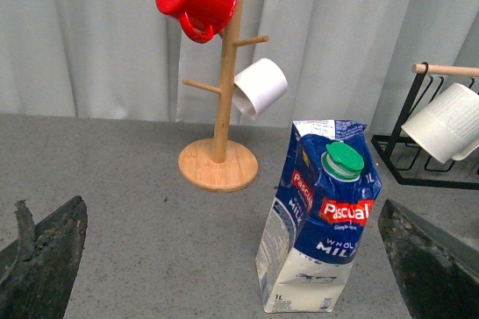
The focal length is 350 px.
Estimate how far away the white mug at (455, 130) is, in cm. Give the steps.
Actual size ≈ 9.8 cm
Endpoints: (432, 101), (471, 150)
Size in pixels = √((471 − 432)² + (150 − 101)²) = 63 px
Distance from the camera = focal length × actual size ÷ size in pixels = 350 × 9.8 ÷ 63 = 54.4 cm
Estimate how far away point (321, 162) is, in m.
0.278
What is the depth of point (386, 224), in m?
0.097
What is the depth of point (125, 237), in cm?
44.9
